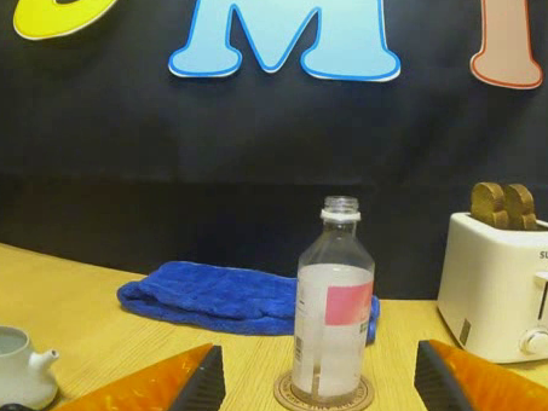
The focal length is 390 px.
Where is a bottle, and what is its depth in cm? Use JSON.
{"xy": [338, 261], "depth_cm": 26.6}
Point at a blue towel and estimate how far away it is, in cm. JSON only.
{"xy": [230, 300], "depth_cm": 44.8}
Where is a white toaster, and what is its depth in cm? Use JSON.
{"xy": [514, 270], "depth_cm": 32.2}
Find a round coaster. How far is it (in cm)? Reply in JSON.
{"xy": [289, 397], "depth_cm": 28.6}
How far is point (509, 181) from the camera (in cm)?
56.5
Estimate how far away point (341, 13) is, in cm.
54.5
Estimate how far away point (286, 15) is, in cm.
54.2
